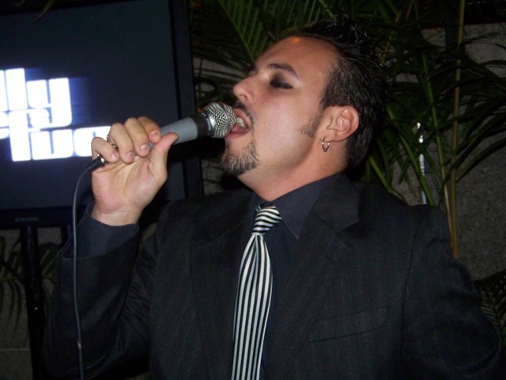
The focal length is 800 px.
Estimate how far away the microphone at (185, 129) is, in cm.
107.9
